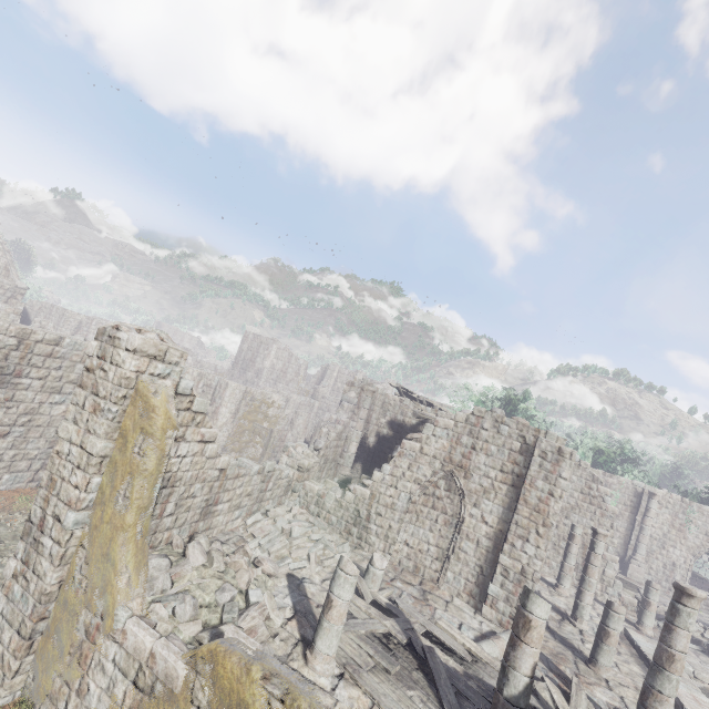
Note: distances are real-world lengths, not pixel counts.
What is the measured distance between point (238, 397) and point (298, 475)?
34.6ft

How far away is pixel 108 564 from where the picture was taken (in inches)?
267

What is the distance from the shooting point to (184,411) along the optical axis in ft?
30.0

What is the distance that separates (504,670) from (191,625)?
6.25m

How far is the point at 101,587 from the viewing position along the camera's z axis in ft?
22.0

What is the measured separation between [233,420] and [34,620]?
59.1ft

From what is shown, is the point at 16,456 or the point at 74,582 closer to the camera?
the point at 74,582

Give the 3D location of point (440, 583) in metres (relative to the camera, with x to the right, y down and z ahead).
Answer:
(3.19, 8.51, 13.19)

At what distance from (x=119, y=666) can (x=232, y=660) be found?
246 cm

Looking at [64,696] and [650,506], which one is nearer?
[64,696]

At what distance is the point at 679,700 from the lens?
10.8 meters

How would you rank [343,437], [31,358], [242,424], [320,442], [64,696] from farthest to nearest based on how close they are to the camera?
1. [242,424]
2. [343,437]
3. [320,442]
4. [31,358]
5. [64,696]

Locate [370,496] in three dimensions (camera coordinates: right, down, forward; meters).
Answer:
(0.67, 5.96, 14.85)

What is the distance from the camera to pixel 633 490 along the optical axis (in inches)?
1084

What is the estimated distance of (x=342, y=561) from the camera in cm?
802

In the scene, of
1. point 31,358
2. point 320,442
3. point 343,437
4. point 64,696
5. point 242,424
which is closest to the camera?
point 64,696

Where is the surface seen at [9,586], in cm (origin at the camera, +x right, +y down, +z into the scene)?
(-694, 467, 713)

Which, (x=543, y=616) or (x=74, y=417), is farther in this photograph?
(x=74, y=417)

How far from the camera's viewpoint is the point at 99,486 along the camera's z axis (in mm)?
7254

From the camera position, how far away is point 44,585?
684cm

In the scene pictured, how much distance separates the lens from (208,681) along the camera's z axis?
5.50m

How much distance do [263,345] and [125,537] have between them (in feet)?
145

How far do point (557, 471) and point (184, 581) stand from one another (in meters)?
12.1
